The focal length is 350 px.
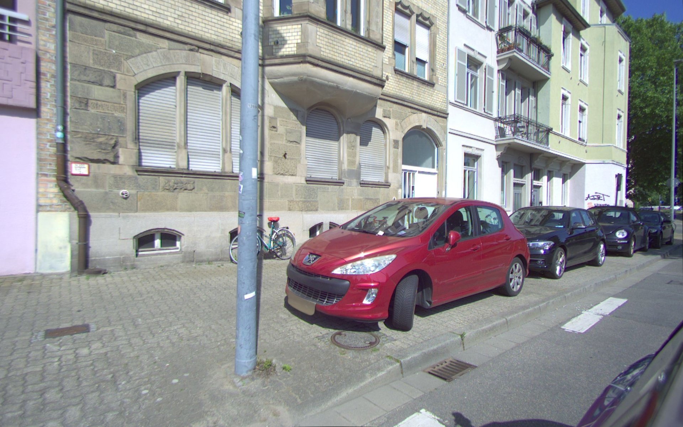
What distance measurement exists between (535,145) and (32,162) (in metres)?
17.2

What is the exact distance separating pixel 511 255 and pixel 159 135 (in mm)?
6611

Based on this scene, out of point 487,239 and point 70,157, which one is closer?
point 487,239

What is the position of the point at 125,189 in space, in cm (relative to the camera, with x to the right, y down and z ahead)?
(-379, -35, 632)

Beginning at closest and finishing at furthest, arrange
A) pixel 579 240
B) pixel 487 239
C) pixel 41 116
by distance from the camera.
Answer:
pixel 487 239 → pixel 41 116 → pixel 579 240

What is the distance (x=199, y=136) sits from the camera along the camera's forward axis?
7.33 m

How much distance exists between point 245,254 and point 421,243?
4734 millimetres

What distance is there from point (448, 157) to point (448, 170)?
46 centimetres

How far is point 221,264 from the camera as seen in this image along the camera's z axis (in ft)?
23.8

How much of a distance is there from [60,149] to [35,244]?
1536mm

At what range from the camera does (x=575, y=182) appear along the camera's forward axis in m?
21.5

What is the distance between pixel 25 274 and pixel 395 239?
5802 mm

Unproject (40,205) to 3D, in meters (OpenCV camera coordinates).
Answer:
(-4.81, -0.06, 5.72)

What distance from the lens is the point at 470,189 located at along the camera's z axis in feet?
48.1

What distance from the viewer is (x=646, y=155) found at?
133ft

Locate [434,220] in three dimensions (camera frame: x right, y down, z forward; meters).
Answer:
(1.25, 0.13, 4.51)

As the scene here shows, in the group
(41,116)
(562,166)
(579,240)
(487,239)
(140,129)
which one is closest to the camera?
(487,239)

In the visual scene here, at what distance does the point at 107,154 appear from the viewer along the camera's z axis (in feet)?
20.1

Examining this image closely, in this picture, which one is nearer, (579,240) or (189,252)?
(189,252)

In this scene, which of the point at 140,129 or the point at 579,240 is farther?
the point at 579,240

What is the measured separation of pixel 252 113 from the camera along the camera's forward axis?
9.87ft

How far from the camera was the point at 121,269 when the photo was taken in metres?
6.26

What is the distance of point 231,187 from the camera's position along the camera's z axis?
7.61m
